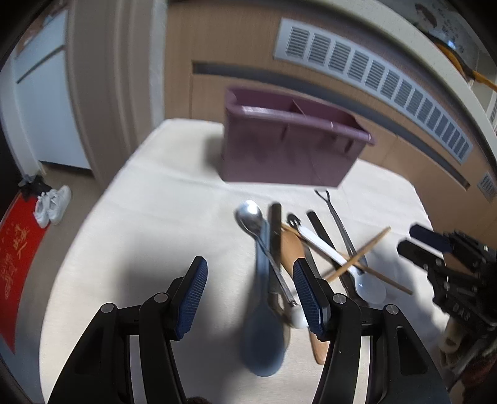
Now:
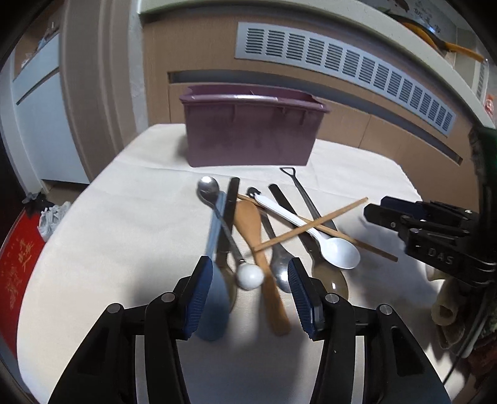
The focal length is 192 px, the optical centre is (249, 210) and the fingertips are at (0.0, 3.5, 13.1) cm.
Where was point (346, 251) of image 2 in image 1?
[375, 287]
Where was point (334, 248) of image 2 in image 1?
[366, 284]
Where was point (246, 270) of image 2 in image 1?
[298, 314]
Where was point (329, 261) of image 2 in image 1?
[361, 297]
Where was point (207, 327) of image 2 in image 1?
[254, 362]
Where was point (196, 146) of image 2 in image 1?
[233, 160]
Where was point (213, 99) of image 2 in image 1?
[263, 115]
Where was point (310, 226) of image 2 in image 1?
[350, 264]
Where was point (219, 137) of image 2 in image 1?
[261, 154]
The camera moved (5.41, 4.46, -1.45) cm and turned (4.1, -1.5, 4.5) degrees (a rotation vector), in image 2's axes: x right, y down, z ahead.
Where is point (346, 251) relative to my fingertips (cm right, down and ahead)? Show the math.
In image 1: (375, 287)
Lens distortion: too large to triangulate
Depth ~ 17.1 cm
Right of the camera ~ 9.8 cm
Down from the camera ~ 4.1 cm
Offset = (right, down, depth) - fingertips = (9.8, 4.1, 17.1) - (0.0, 3.5, 13.1) = (9.8, 0.6, 4.0) cm
Is that point where the fingertips would close? no
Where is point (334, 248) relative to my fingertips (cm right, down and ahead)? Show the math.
In image 1: (366, 284)
Lens distortion: too large to triangulate
Depth ~ 17.5 cm
Right of the camera ~ 8.5 cm
Down from the camera ~ 3.8 cm
Offset = (right, down, depth) - fingertips = (8.5, 3.8, 17.5) - (0.0, 3.5, 13.1) = (8.5, 0.3, 4.4) cm
Is that point where the fingertips would close? no
